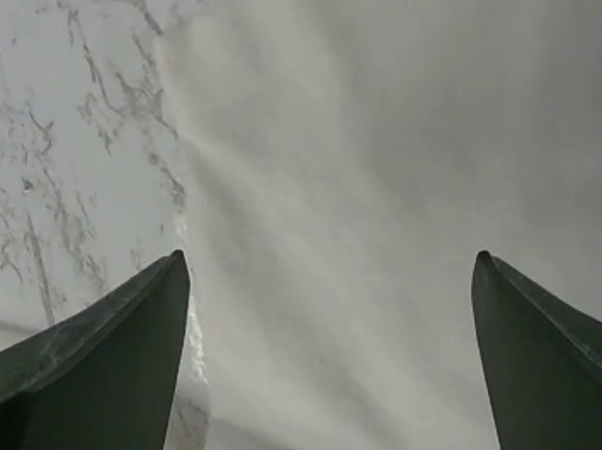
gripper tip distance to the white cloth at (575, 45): 8 cm
